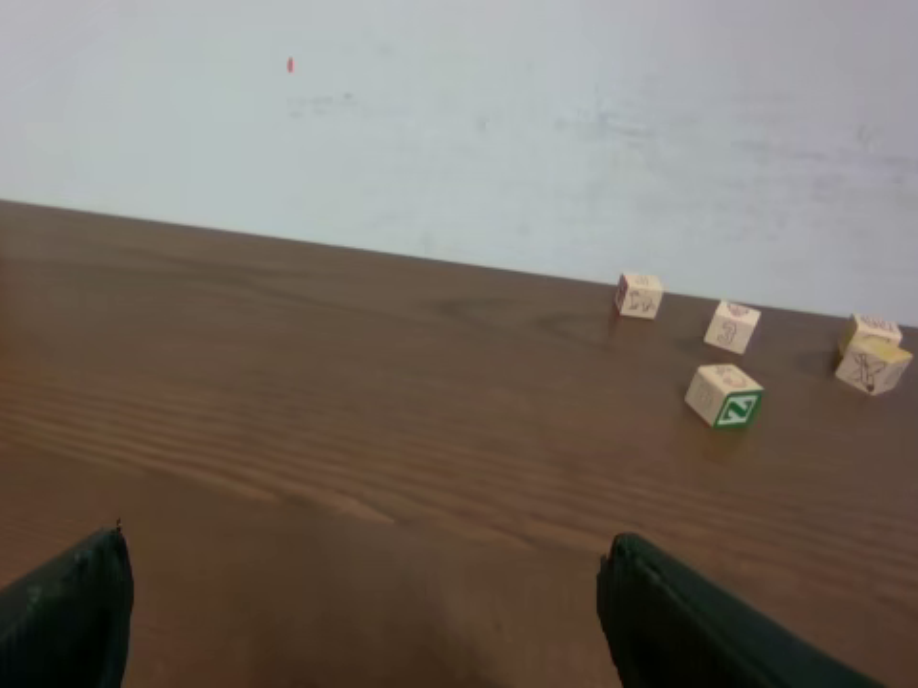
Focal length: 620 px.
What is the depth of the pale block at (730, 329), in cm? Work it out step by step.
Actual span ≈ 3.6 cm
Edges: (723, 347), (741, 305)
Span in the image = √((741 − 723)² + (347 − 305)²) = 46 px
Distance from the camera = focal length × actual span ÷ span in the image = 620 × 3.6 ÷ 46 = 48.5 cm
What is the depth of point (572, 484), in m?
0.351
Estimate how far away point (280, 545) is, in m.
0.304
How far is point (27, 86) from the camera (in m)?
0.616
